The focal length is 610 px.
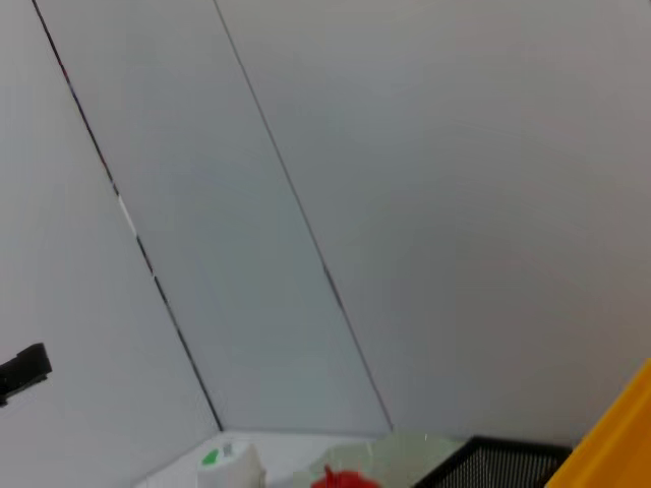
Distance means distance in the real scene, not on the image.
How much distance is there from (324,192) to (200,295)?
336 mm

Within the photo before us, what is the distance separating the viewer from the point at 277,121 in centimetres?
66.1

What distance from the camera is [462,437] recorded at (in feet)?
2.10

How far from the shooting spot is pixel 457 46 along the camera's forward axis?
0.49 metres

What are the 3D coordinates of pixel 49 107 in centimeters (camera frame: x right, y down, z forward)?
(-42.0, -20.6, 92.5)

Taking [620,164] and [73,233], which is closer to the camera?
[620,164]

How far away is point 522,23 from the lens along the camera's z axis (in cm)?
45.2

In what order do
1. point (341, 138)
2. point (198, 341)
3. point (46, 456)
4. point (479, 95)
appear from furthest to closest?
point (198, 341)
point (46, 456)
point (341, 138)
point (479, 95)

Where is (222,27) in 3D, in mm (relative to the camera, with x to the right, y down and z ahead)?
(-119, -236, 670)

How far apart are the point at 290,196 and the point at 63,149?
1.423 ft

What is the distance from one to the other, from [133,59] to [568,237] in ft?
1.95

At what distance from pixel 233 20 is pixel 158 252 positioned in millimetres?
411

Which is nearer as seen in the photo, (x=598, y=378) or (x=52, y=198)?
(x=598, y=378)

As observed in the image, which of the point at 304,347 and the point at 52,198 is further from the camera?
the point at 52,198

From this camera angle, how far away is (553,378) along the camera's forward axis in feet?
1.77

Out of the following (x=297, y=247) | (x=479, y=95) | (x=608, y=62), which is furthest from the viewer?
(x=297, y=247)

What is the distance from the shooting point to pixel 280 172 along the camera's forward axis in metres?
0.69

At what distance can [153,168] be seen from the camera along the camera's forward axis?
0.86 m

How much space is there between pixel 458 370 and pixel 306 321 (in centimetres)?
21.2

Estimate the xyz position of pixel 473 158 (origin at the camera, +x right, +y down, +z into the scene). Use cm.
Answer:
(11.8, -7.3, 51.5)

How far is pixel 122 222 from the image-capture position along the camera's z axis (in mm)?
961

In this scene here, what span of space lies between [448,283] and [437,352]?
0.08 meters

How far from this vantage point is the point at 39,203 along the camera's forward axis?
0.89 meters
